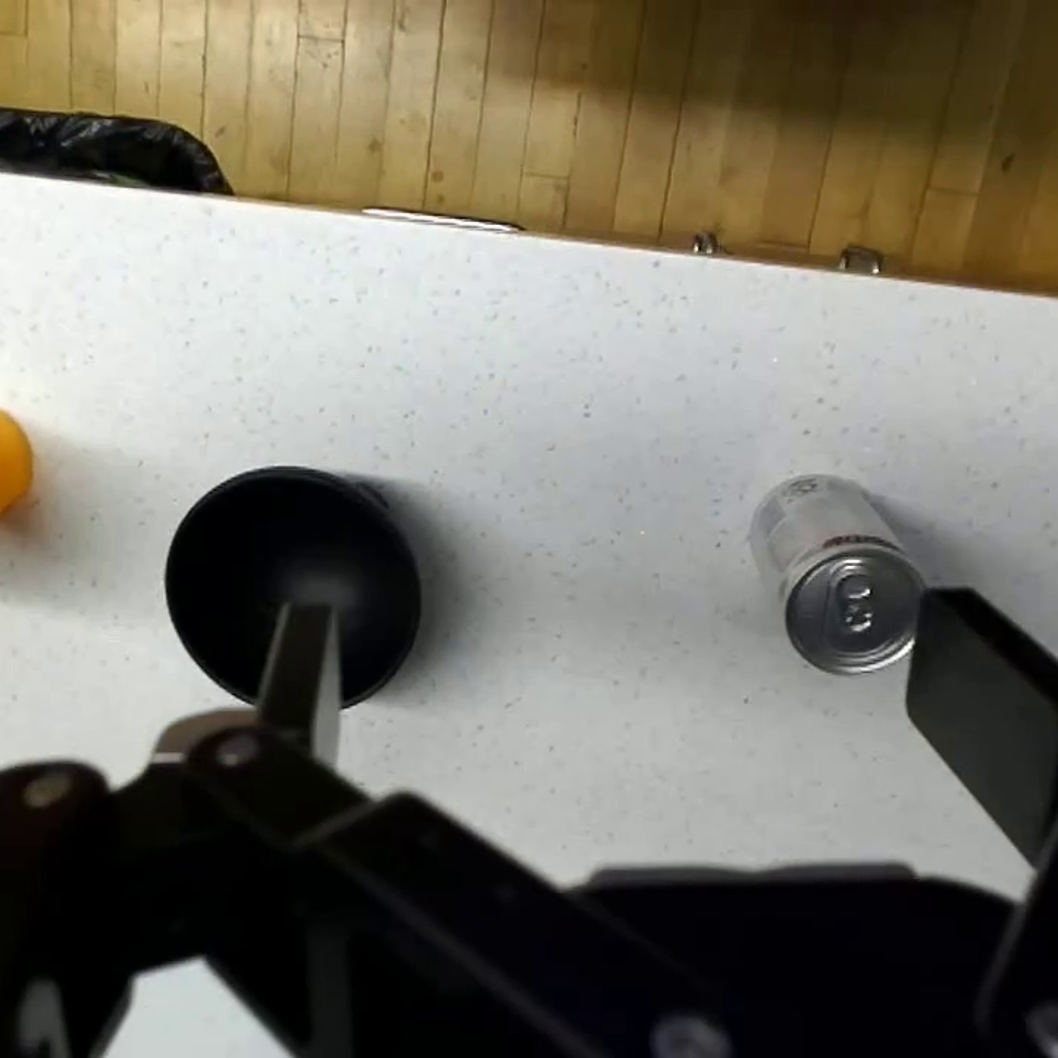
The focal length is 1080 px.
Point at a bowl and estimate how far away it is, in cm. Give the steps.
Location: (268, 565)
Edge pixels: (164, 578), (422, 593)
Apparent size = sqrt((422 - 164)**2 + (593 - 578)**2) = 258 px
Actual size ~ 12.1 cm
Depth = focal length * actual size / apparent size = 1080 * 12.1 / 258 = 50.7 cm
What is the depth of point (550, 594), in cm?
54.4
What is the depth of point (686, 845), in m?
0.574
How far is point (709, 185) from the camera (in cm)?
128.4
